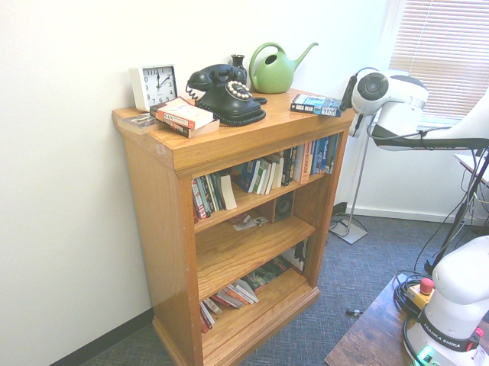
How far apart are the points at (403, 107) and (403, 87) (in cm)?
4.6
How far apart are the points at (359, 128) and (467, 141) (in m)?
0.314
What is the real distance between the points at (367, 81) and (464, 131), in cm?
23.4
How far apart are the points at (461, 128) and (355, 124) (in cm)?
30.9
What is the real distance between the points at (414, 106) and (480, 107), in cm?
15.2
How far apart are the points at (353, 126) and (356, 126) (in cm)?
1.9
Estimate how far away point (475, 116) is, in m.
0.597
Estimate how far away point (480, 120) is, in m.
0.590
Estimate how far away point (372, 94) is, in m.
0.722
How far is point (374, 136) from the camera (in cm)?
77.8
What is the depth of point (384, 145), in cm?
76.4
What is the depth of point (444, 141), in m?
0.652
